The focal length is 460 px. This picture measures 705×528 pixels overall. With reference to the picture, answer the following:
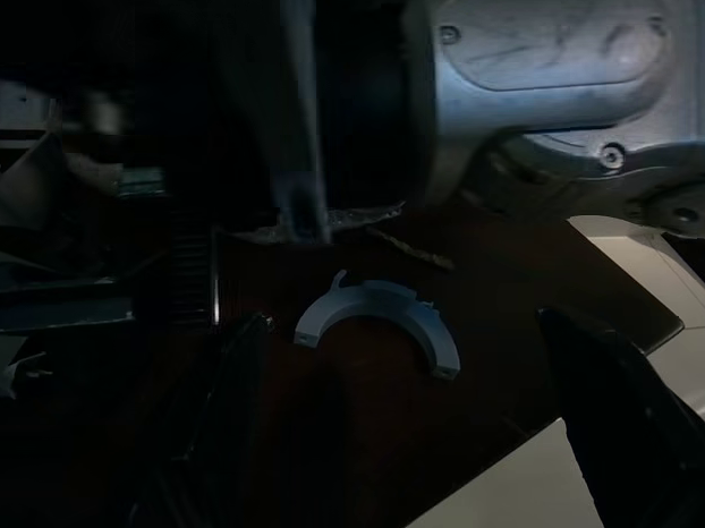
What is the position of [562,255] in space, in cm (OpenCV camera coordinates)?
(11.7, -0.5, 25.3)

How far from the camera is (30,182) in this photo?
0.623 feet

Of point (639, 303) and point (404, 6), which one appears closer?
point (404, 6)

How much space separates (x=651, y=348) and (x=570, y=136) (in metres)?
0.170

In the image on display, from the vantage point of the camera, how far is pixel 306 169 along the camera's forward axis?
0.083 m

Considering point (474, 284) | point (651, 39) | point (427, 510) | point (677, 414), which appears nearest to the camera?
point (677, 414)

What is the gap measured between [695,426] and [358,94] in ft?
0.255

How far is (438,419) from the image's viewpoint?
0.552 feet

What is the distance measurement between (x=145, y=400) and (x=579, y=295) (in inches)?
8.00

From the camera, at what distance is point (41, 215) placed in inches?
7.58

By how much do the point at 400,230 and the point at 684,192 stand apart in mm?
140

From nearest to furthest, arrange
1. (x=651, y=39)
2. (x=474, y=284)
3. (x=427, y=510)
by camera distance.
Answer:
(x=651, y=39) < (x=427, y=510) < (x=474, y=284)

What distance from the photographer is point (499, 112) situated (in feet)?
0.298

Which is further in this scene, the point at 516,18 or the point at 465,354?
the point at 465,354

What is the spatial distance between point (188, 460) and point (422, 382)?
0.128 m

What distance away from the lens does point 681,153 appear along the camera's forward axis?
97 millimetres

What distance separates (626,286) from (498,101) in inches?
7.93

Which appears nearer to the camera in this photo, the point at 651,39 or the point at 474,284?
the point at 651,39

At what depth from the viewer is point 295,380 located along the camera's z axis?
0.169 m

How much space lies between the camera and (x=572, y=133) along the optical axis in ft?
0.312

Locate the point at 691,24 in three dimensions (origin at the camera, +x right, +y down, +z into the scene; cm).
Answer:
(7.0, -4.9, 9.3)

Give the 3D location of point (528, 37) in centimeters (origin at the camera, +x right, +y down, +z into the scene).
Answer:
(3.4, -4.3, 8.7)

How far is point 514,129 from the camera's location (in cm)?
9.4
